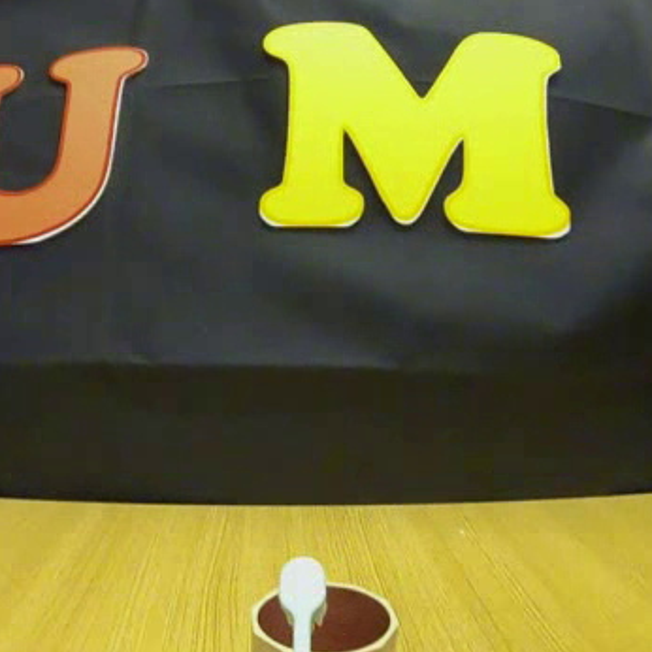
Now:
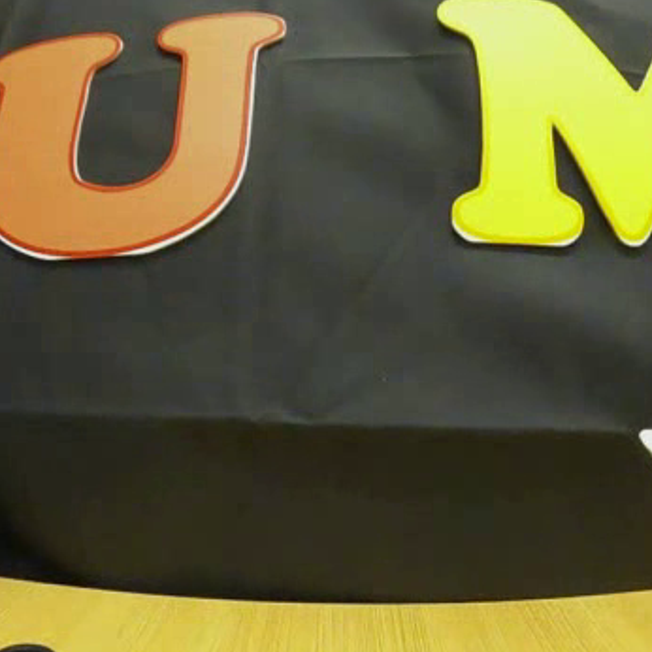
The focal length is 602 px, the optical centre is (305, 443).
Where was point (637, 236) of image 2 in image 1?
[409, 216]
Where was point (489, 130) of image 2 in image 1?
[292, 139]
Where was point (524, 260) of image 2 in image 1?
[318, 238]
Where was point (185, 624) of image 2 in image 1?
[62, 514]
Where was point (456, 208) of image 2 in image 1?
[263, 200]
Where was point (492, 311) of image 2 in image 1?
[287, 279]
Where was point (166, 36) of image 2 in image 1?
[56, 68]
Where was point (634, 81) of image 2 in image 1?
[421, 89]
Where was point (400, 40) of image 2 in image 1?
[234, 66]
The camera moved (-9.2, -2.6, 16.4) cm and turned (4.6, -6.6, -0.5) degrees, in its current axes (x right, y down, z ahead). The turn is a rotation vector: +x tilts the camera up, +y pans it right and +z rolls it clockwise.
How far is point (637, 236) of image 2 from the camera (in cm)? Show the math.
Same point in image 1: (409, 216)
Lens distortion: too large to triangulate
Depth by eye ≈ 41.3 cm
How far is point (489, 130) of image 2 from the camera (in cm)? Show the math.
Same point in image 1: (292, 139)
Lens distortion: too large to triangulate
Depth by eye ≈ 41.3 cm
